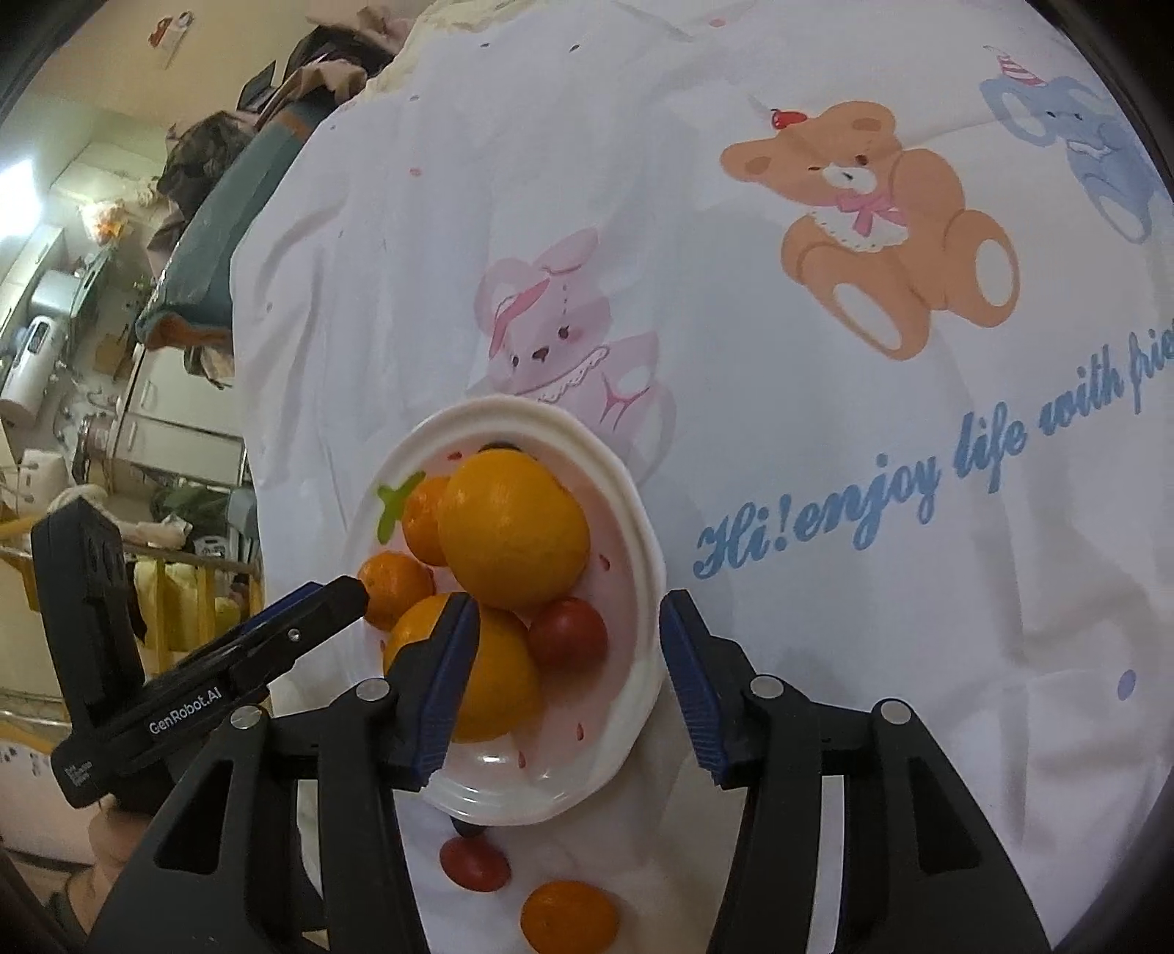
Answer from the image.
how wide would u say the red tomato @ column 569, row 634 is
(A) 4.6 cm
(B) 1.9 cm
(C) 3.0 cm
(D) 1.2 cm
C
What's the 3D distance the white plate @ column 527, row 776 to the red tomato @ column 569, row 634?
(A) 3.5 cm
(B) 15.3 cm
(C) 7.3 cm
C
